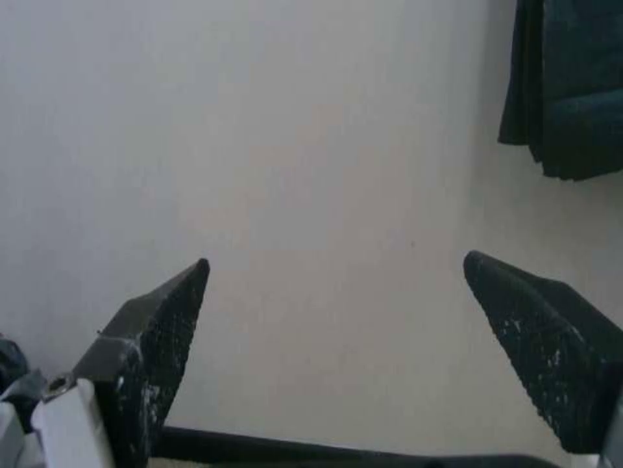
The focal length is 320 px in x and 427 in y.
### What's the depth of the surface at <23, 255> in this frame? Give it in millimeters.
Approximately 533 millimeters.

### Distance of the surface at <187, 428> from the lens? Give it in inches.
Approximately 24.1 inches.

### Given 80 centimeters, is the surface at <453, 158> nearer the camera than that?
Yes.

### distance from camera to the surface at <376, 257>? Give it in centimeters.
Approximately 45.9 centimeters.

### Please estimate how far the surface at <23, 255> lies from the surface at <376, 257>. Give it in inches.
Approximately 23.3 inches.

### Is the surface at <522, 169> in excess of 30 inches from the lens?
No.

